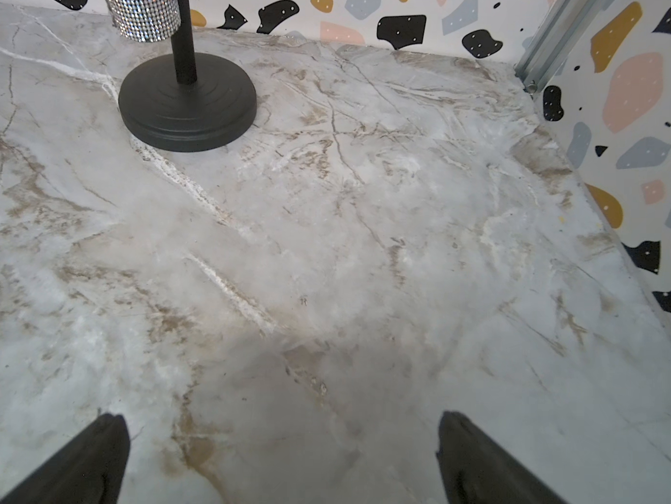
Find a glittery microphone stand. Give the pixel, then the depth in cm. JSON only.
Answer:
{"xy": [186, 100], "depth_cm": 23.5}

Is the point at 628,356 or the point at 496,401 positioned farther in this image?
the point at 628,356

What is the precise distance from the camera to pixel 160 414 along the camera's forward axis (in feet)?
0.474

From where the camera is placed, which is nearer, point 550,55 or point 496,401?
point 496,401

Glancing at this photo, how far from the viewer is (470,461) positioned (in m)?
0.091

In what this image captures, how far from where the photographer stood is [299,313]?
187 mm

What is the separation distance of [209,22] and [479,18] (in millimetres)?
321

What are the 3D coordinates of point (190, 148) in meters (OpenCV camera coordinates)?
(-0.112, -0.074, 0.232)

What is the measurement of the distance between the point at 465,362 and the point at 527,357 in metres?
0.038

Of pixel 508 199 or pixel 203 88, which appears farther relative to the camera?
pixel 508 199

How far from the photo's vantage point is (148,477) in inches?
5.19

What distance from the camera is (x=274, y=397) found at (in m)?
0.161

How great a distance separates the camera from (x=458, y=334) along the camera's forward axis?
0.669 ft

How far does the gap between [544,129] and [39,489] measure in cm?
40.8

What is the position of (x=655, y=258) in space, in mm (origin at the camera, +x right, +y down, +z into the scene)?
(261, 4, 319)

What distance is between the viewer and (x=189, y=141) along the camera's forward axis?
22.9cm

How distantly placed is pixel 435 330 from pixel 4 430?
0.723ft

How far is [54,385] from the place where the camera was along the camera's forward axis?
13.8 cm
